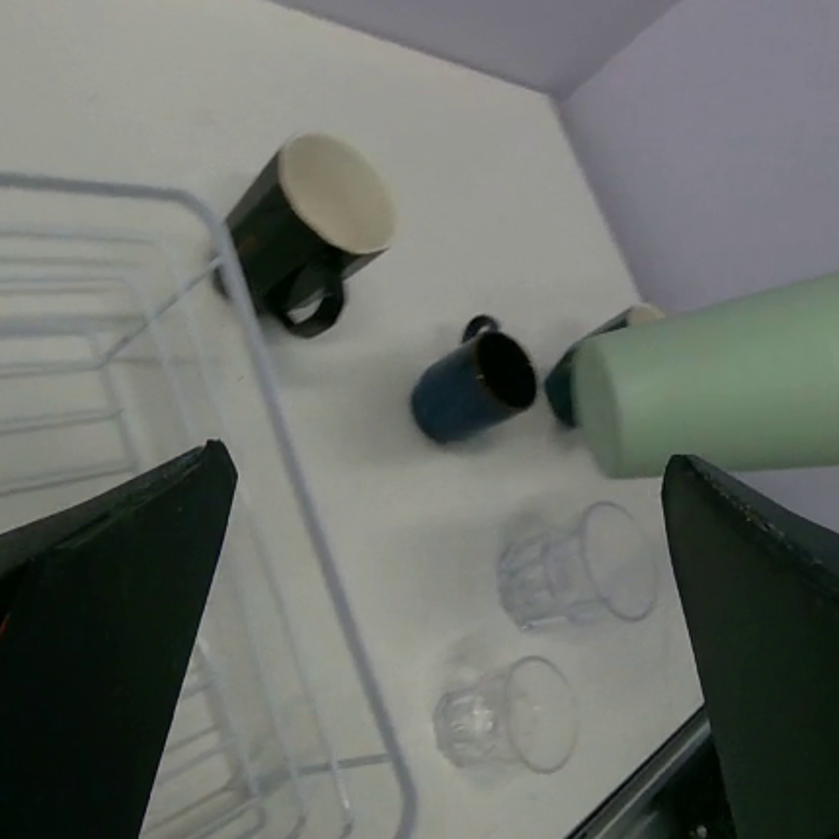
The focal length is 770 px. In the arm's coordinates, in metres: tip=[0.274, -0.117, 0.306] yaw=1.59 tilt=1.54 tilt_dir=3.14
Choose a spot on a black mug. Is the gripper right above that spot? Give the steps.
Black mug: at (315, 215)
Where the gripper would land: (8, 719)
Gap right in the image ~ 0.043 m
Gap up in the image ~ 0.265 m
Image right, in the arm's axes = (cos(yaw), sin(yaw)) = (cos(1.59), sin(1.59)) = (-0.019, 1.000)
Image up, in the arm's axes = (-sin(yaw), cos(yaw)) = (-1.000, -0.019)
Move = gap right * image right + gap up * image up = 0.043 * (-0.019, 1.000) + 0.265 * (-1.000, -0.019) = (-0.266, 0.038) m
New position = tip + move = (0.274, -0.117) + (-0.266, 0.038) = (0.008, -0.079) m
Length of the move = sqrt((-0.266)**2 + 0.038**2) = 0.269 m
Lined up (within 0.02 m)? 0.269 >= 0.02, so no
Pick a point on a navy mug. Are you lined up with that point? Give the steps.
Navy mug: at (480, 385)
Where the gripper would land: (8, 719)
Gap right in the image ~ 0.193 m
Gap up in the image ~ 0.232 m
Image right, in the arm's axes = (cos(yaw), sin(yaw)) = (cos(1.59), sin(1.59)) = (-0.019, 1.000)
Image up, in the arm's axes = (-sin(yaw), cos(yaw)) = (-1.000, -0.019)
Move = gap right * image right + gap up * image up = 0.193 * (-0.019, 1.000) + 0.232 * (-1.000, -0.019) = (-0.236, 0.189) m
New position = tip + move = (0.274, -0.117) + (-0.236, 0.189) = (0.038, 0.072) m
Length of the move = sqrt((-0.236)**2 + 0.189**2) = 0.302 m
Lined up (within 0.02 m)? 0.302 >= 0.02, so no
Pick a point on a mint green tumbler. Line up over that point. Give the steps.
Mint green tumbler: at (748, 381)
Where the gripper would land: (8, 719)
Gap right in the image ~ 0.158 m
Gap up in the image ~ 0.107 m
Image right, in the arm's axes = (cos(yaw), sin(yaw)) = (cos(1.59), sin(1.59)) = (-0.019, 1.000)
Image up, in the arm's axes = (-sin(yaw), cos(yaw)) = (-1.000, -0.019)
Move = gap right * image right + gap up * image up = 0.158 * (-0.019, 1.000) + 0.107 * (-1.000, -0.019) = (-0.110, 0.156) m
New position = tip + move = (0.274, -0.117) + (-0.110, 0.156) = (0.164, 0.039) m
Length of the move = sqrt((-0.110)**2 + 0.156**2) = 0.191 m
Lined up before moving (within 0.02 m)? 0.191 >= 0.02, so no
